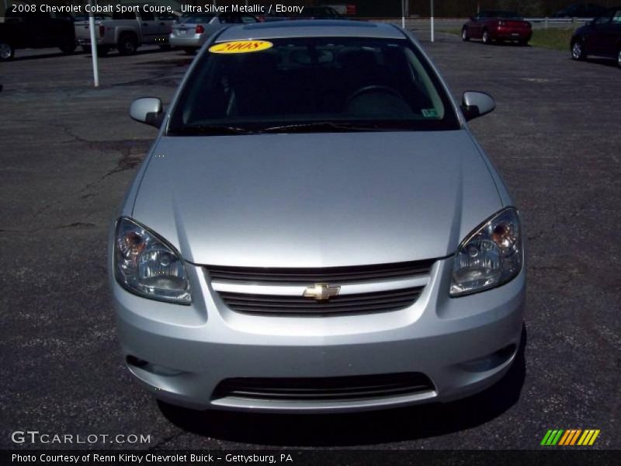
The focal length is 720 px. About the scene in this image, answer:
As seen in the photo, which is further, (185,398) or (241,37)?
(241,37)

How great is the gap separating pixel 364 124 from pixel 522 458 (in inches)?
72.9

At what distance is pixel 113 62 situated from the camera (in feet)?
78.2

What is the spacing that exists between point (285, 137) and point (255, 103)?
491 millimetres

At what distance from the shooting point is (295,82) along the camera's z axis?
4203 mm

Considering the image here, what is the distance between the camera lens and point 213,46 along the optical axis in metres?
4.65

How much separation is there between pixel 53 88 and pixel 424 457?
15.4 m

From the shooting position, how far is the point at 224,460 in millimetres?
2873

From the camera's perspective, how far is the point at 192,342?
2.63 meters

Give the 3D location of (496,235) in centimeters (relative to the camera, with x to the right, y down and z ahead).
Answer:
(76, 1, 294)

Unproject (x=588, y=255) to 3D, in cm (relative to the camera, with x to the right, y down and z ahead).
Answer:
(197, 16, 512)

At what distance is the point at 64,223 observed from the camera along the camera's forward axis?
6086 mm

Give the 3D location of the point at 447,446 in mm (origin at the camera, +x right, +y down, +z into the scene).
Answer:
(557, 866, 2936)

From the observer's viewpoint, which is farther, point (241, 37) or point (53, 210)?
point (53, 210)

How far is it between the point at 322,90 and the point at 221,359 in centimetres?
205

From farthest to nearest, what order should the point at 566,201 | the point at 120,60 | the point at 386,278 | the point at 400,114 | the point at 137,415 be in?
the point at 120,60 > the point at 566,201 > the point at 400,114 > the point at 137,415 > the point at 386,278

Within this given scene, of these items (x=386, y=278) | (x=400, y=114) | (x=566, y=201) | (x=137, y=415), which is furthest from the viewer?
(x=566, y=201)

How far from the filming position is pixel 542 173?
7.58m

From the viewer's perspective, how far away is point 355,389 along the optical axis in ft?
8.80

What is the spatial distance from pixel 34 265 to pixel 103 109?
8346 mm

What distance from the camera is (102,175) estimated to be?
779cm

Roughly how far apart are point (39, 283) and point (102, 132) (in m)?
6.09

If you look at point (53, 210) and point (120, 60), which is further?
point (120, 60)
